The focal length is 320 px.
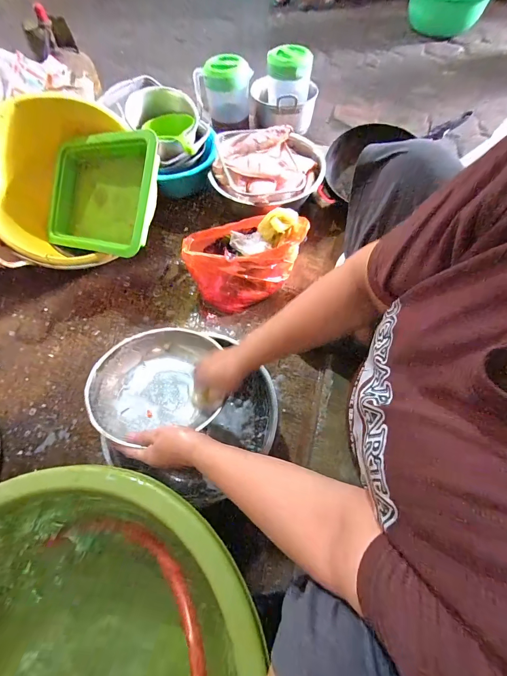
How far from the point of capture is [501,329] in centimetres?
19.4

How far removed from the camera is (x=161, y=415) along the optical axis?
54.4 cm

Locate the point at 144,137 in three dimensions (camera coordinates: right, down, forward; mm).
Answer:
(-252, -460, 717)

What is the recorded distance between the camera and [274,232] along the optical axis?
793mm

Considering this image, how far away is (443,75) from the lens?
140.8cm

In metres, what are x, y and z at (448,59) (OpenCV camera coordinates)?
(0.921, -1.316, 1.479)

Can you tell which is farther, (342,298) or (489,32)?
(489,32)

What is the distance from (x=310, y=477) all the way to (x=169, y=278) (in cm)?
73.9

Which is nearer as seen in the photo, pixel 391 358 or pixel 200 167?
pixel 391 358

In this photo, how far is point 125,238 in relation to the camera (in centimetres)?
86.2

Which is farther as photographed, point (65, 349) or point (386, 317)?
point (65, 349)

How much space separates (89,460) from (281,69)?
133.7cm

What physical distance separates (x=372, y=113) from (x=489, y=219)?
151.1 centimetres

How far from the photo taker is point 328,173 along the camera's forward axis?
1.049 m

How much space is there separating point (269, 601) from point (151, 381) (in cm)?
42.6

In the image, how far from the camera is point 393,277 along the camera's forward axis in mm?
312

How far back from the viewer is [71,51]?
1.226m

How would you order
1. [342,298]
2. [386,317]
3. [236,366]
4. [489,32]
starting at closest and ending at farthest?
[386,317]
[342,298]
[236,366]
[489,32]

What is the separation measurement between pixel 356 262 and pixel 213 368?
0.270 meters

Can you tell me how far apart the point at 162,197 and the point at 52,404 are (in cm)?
66.6

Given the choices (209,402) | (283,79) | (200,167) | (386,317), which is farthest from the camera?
(283,79)

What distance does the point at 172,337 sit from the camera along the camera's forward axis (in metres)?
0.640

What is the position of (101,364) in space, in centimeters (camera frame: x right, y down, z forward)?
(-28.0, 4.8, 58.0)
